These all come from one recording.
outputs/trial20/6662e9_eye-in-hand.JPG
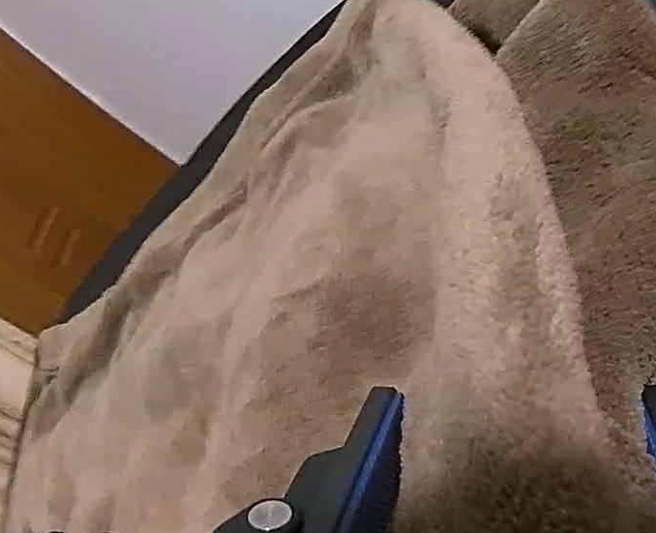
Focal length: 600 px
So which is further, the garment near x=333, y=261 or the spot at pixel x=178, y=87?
the spot at pixel x=178, y=87
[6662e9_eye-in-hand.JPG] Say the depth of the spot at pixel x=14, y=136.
roughly 157.7 cm
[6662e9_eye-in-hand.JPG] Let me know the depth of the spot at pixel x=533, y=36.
roughly 15.5 cm
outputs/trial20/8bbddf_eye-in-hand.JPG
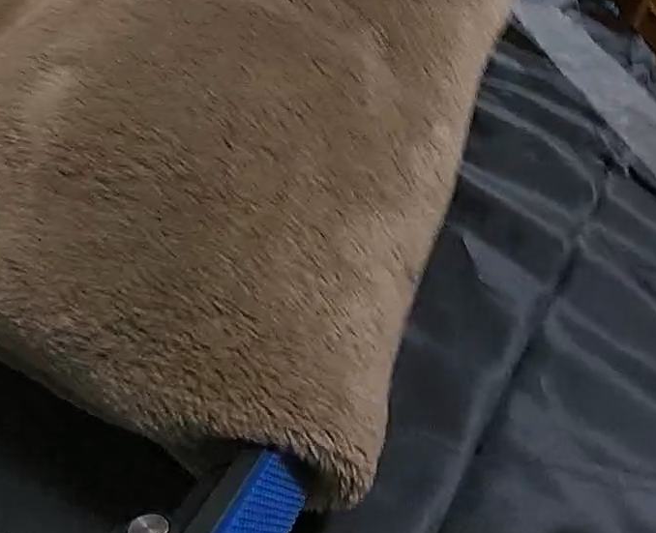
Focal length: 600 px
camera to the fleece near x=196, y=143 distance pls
roughly 12.2 cm
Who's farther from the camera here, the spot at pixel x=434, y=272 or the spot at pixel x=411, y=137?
the spot at pixel x=434, y=272
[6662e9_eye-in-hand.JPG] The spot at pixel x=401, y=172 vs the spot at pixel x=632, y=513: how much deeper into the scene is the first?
roughly 11.0 cm
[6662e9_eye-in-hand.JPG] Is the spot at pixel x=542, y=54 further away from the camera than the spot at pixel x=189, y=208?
nope
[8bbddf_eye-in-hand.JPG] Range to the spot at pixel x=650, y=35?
roughly 130.5 cm
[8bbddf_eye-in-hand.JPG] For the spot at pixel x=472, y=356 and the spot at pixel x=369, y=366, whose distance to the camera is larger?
the spot at pixel x=472, y=356
